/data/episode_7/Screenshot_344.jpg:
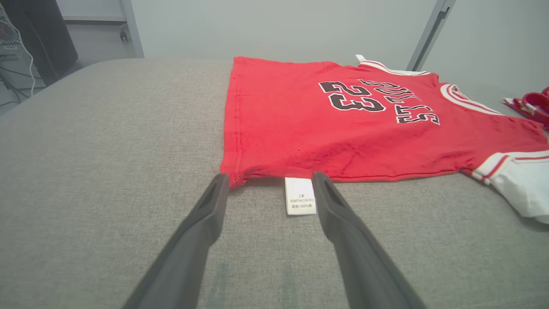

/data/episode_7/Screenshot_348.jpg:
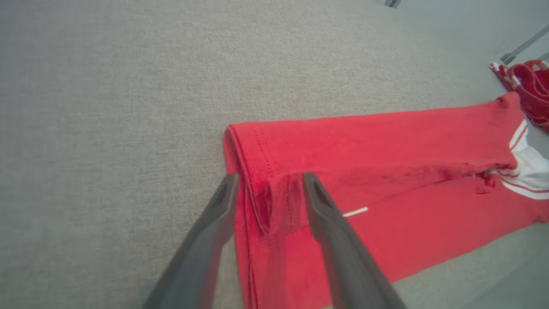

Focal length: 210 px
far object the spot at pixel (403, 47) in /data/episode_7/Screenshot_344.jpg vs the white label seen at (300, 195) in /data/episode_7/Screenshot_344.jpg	the spot at pixel (403, 47) in /data/episode_7/Screenshot_344.jpg
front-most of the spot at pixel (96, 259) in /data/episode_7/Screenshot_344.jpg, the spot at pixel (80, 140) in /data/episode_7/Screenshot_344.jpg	the spot at pixel (96, 259) in /data/episode_7/Screenshot_344.jpg
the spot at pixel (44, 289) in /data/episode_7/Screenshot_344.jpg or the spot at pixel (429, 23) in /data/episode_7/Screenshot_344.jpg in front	the spot at pixel (44, 289) in /data/episode_7/Screenshot_344.jpg
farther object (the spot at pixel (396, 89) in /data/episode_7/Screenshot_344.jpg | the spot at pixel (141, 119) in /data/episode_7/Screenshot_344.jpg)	the spot at pixel (396, 89) in /data/episode_7/Screenshot_344.jpg
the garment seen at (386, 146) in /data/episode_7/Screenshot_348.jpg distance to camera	186 millimeters
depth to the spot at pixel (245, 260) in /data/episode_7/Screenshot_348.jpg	125 millimeters
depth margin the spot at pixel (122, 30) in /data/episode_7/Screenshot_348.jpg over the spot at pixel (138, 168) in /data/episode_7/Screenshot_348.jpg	44 millimeters
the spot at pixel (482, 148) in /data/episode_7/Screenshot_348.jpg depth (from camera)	232 millimeters
